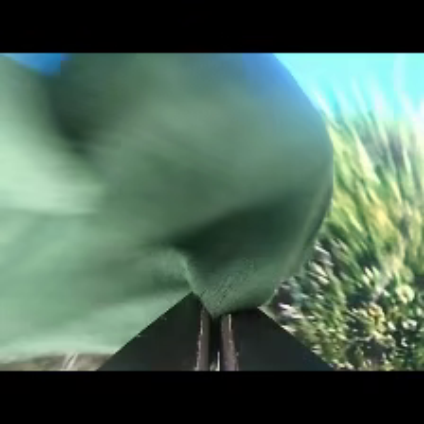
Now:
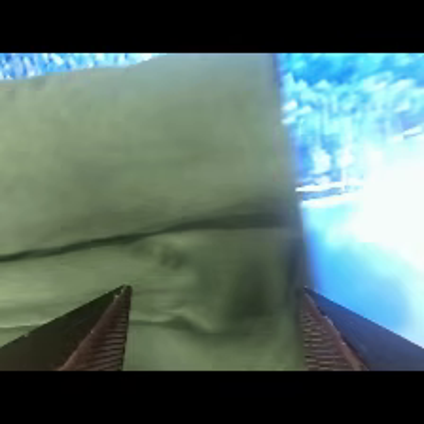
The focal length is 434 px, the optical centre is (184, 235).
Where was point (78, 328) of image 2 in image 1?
on the gripper
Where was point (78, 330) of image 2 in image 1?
on the gripper
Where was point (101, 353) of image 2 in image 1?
on the gripper
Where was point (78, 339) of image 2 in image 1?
on the gripper
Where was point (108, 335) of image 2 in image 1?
on the gripper
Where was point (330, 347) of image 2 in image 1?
on the gripper
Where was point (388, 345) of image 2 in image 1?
on the gripper
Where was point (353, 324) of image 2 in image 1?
on the gripper
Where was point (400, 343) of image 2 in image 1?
on the gripper
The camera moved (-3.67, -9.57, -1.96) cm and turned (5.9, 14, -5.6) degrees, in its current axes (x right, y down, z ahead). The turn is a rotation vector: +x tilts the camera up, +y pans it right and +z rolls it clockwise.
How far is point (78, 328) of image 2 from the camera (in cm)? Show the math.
Same point in image 1: it moves with the camera, so can't triangulate
Depth ≈ 12.5 cm
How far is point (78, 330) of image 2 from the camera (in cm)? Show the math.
Same point in image 1: it moves with the camera, so can't triangulate
Depth ≈ 12.4 cm
